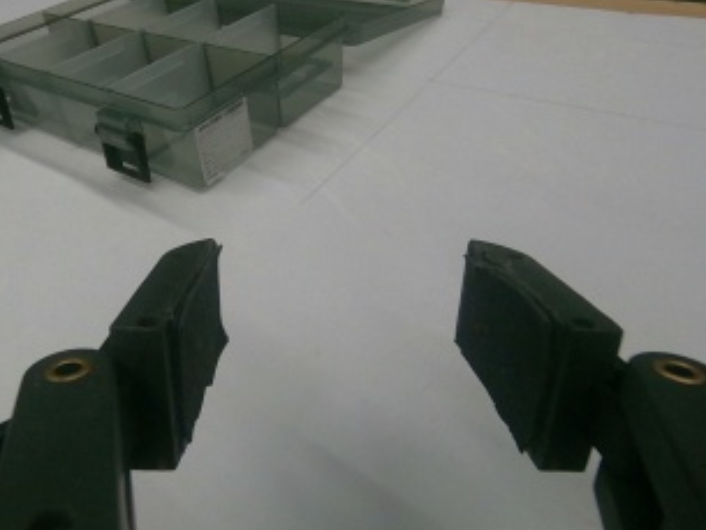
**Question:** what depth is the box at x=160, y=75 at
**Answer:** 9.3 inches

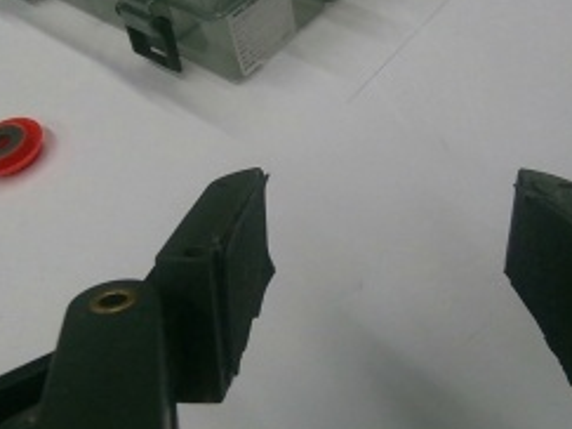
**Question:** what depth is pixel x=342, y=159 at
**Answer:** 7.2 inches

